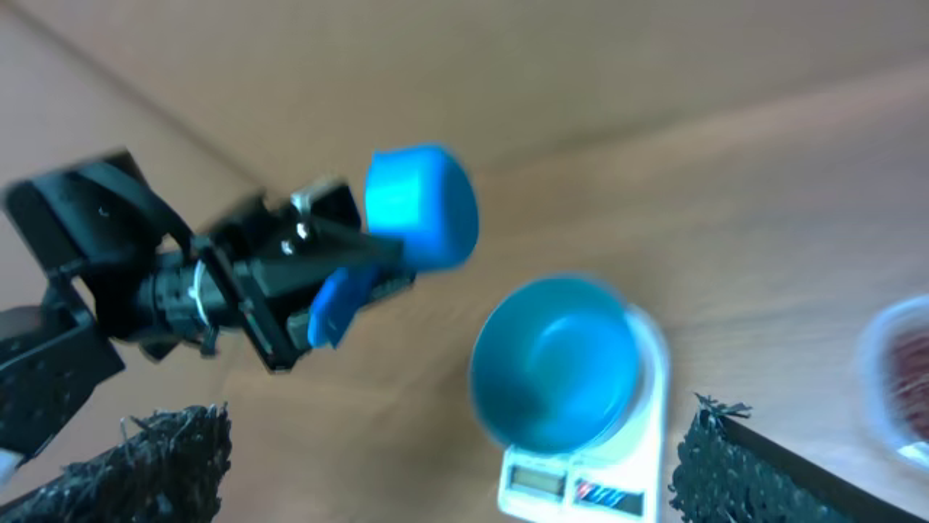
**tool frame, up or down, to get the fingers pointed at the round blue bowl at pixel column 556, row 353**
down

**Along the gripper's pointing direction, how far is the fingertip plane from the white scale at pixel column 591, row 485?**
approx. 23.4 centimeters

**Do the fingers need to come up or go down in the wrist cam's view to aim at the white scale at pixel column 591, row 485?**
down

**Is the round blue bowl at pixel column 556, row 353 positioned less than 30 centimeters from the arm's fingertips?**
no

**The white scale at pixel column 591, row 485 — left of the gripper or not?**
no

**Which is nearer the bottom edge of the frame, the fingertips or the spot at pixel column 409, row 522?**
the spot at pixel column 409, row 522

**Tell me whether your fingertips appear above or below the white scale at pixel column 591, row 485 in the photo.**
above

